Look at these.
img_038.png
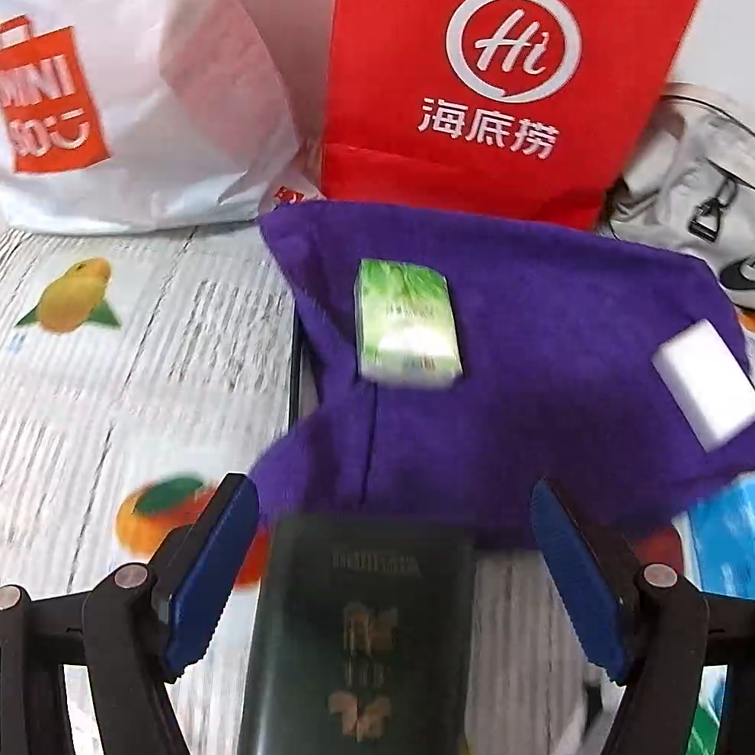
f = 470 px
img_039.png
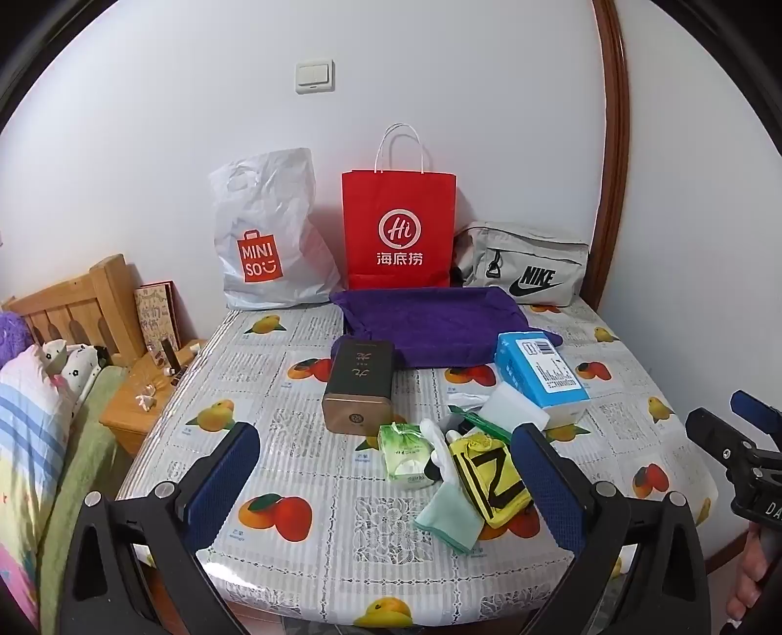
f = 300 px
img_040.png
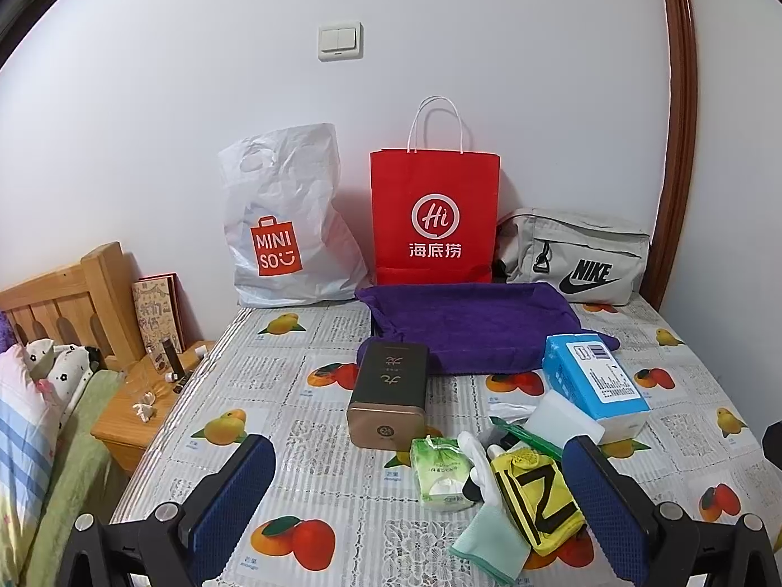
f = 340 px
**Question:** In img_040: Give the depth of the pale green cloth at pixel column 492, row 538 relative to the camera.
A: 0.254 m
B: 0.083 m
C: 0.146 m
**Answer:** A

